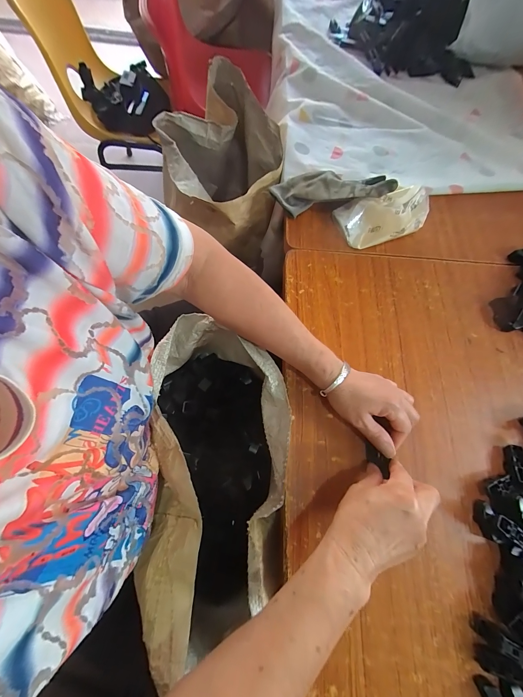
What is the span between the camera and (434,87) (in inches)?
25.26

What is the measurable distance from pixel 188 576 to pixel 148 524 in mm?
83

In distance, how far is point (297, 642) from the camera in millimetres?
216

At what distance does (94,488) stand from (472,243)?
664 mm

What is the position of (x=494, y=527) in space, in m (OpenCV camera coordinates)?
(0.290, 0.223, 0.338)

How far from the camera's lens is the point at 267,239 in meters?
0.583

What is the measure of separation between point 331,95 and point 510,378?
67.2 centimetres

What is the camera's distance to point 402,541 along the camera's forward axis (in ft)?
0.848

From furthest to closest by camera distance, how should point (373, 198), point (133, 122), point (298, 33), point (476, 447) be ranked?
point (133, 122) → point (298, 33) → point (373, 198) → point (476, 447)

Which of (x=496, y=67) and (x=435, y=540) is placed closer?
(x=435, y=540)

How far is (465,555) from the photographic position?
0.344 m

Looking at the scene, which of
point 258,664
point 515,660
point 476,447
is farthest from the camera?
point 476,447

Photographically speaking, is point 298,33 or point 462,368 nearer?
point 462,368

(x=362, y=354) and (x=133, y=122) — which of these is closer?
(x=362, y=354)

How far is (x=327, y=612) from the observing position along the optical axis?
0.742 feet

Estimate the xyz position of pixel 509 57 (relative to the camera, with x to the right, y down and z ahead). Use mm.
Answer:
(595, -698, 652)

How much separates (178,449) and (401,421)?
281mm

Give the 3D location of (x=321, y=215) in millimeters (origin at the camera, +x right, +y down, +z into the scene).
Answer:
(112, -246, 503)

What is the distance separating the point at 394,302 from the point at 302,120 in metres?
0.437

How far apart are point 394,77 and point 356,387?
0.788 m

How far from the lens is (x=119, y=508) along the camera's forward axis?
0.800ft

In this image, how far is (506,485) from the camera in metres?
0.356

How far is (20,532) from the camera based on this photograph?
16.9cm
